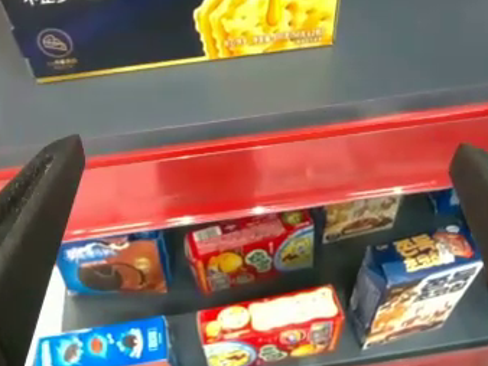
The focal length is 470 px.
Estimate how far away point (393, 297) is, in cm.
44.3
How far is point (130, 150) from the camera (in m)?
0.211
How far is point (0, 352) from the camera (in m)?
0.081
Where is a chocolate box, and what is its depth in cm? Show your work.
Position in the image: (266, 330)
Edge pixels: (203, 344), (343, 316)
Apparent span = sqrt((343 - 203)^2 + (344 - 316)^2) = 143 px
Real span ≈ 14.0 cm
Depth = focal length * real span / apparent span = 470 * 14.0 / 143 = 46.0 cm
